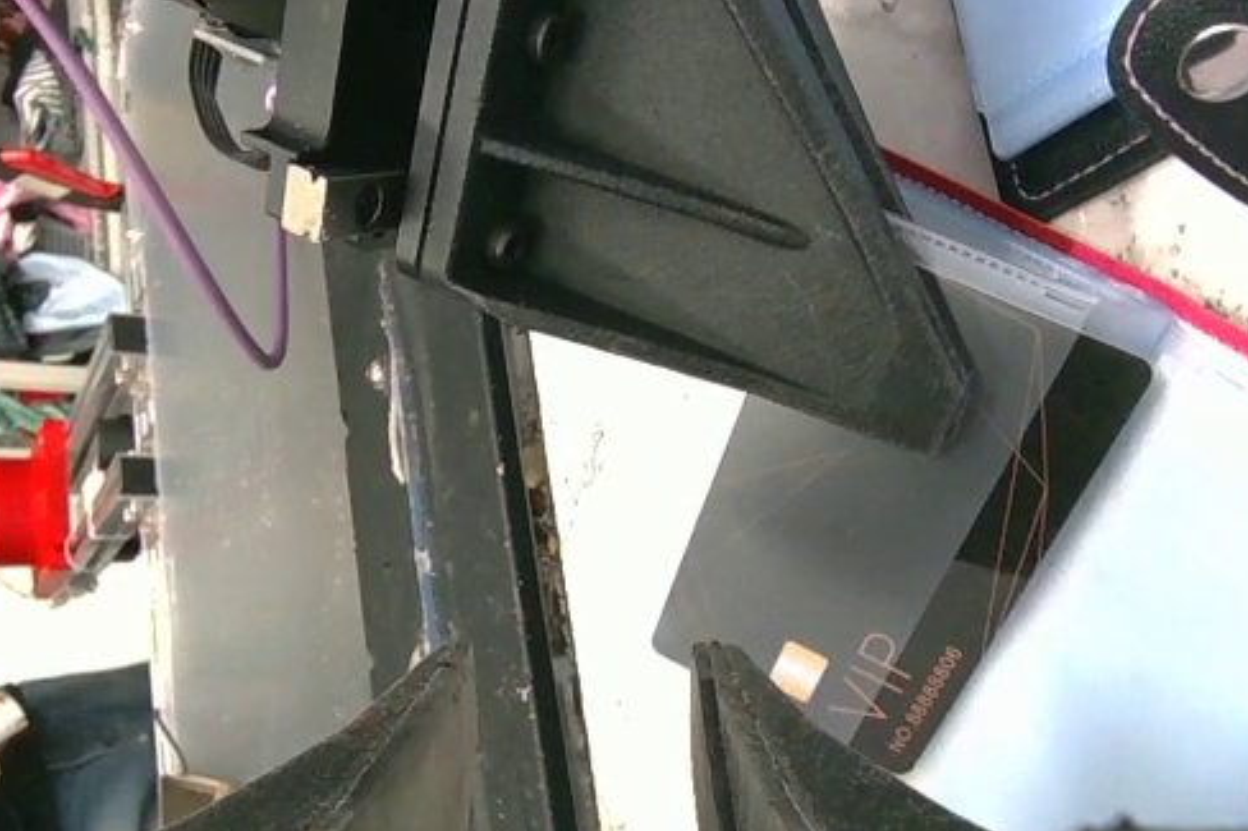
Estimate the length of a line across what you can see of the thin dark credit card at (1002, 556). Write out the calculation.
Actual size ~ 1.2 cm
Edge pixels: (967, 536), (1031, 574)
Apparent size = sqrt((1031 - 967)**2 + (574 - 536)**2) = 74 px
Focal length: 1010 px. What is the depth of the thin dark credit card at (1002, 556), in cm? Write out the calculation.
Distance from the camera = focal length * actual size / apparent size = 1010 * 1.2 / 74 = 16.4 cm
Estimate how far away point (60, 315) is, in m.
1.83
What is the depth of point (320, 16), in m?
0.13
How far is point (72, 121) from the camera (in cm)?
206.3
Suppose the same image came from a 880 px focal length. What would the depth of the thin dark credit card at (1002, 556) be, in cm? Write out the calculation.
Distance from the camera = focal length * actual size / apparent size = 880 * 1.2 / 74 = 14.3 cm
